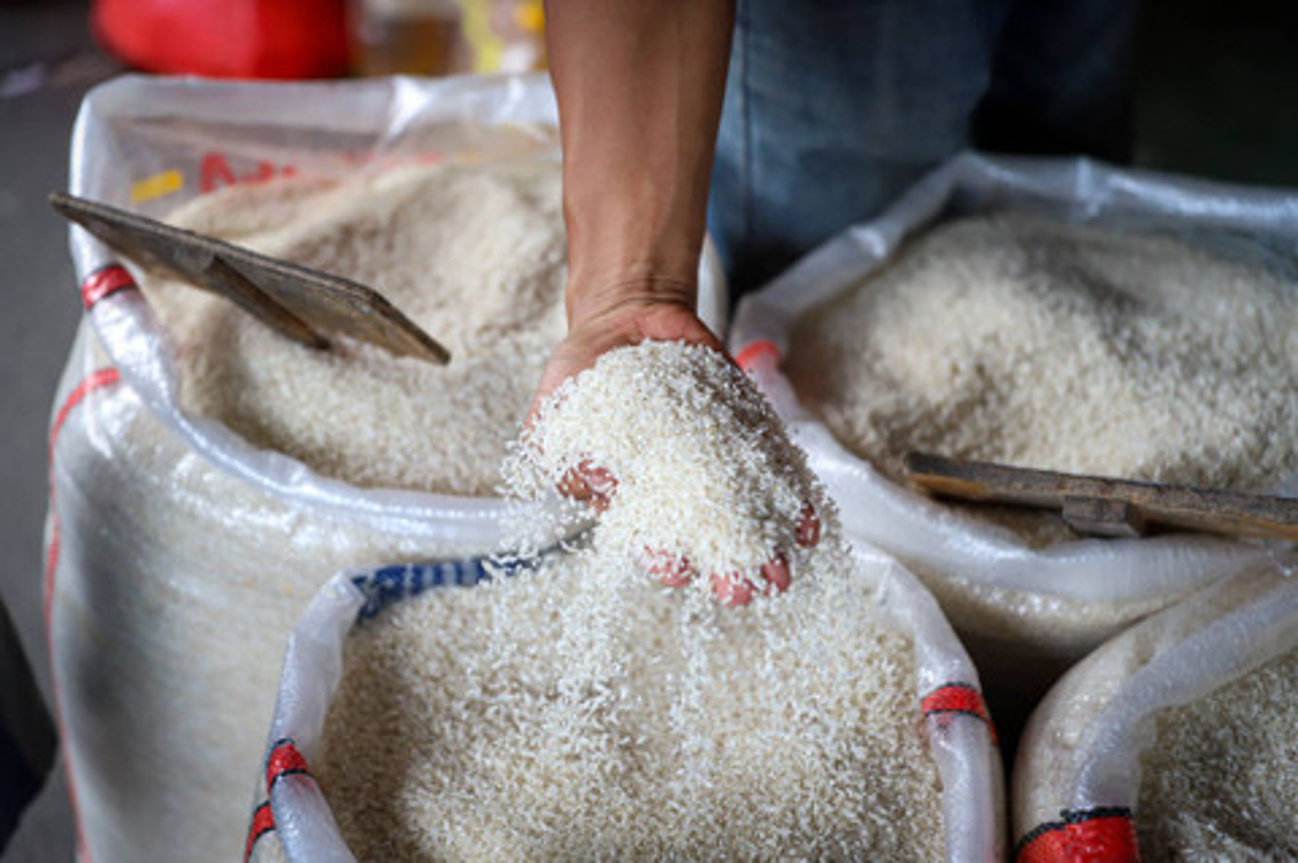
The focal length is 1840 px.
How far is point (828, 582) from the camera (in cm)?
94.2
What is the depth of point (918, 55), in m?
1.23
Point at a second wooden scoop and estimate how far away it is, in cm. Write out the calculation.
Position in the image: (258, 282)
Edges: (50, 201), (450, 355)
Apparent size = √((450 − 50)² + (355 − 201)²) = 429 px
True size ≈ 25.0 cm
Depth = focal length × true size ÷ apparent size = 1840 × 25.0 ÷ 429 = 107.2 cm
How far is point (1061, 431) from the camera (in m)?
1.11
